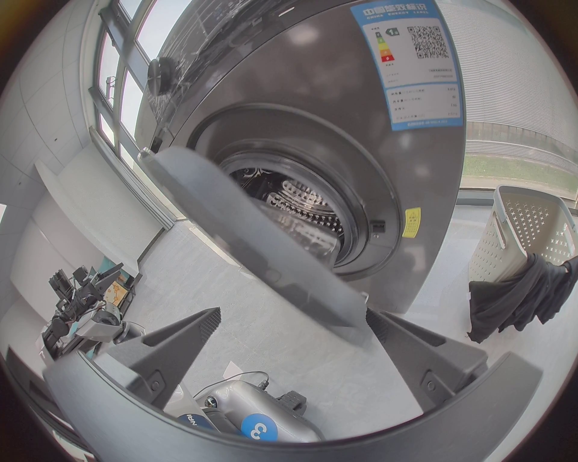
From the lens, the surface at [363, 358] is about 40.2 cm away.
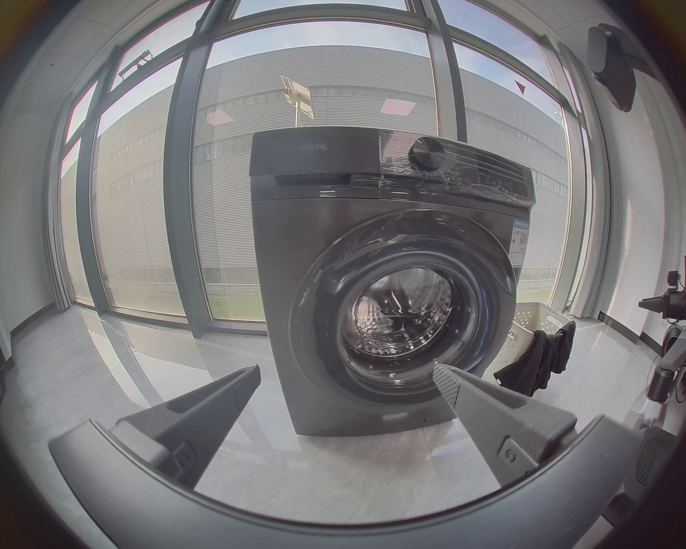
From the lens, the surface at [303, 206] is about 27.8 cm away.
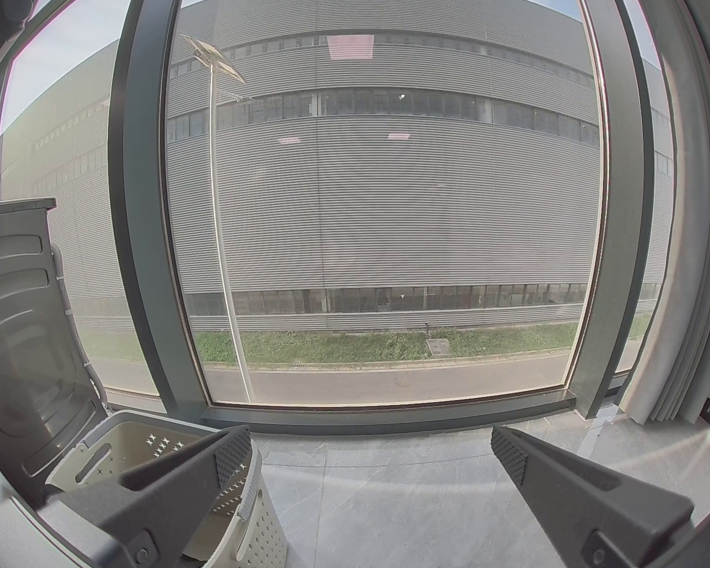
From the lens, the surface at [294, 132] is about 62.5 cm away.
